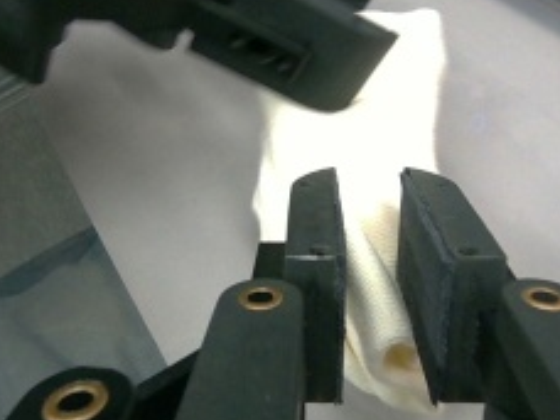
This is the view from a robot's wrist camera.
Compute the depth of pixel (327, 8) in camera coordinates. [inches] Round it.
4 inches
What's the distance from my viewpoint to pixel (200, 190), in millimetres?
163 millimetres
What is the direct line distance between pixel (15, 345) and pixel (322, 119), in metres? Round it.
0.10 metres
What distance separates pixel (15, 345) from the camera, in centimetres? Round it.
15 centimetres
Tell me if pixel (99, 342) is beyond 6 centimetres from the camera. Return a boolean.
True
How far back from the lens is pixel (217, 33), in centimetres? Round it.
11 centimetres
